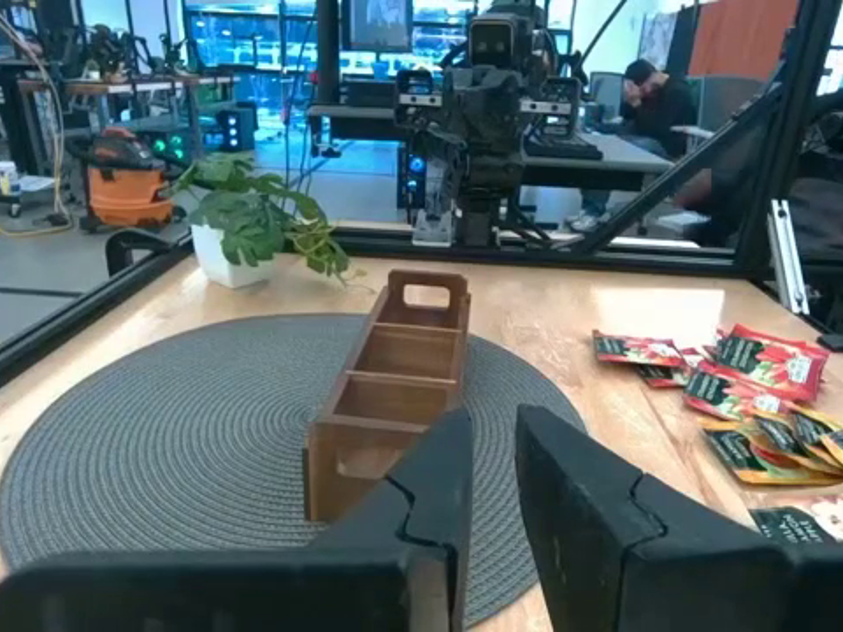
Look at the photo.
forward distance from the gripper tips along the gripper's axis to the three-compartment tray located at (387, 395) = 22.4 centimetres
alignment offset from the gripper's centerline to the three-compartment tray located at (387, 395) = 4.1 centimetres to the left; 11.0 centimetres down
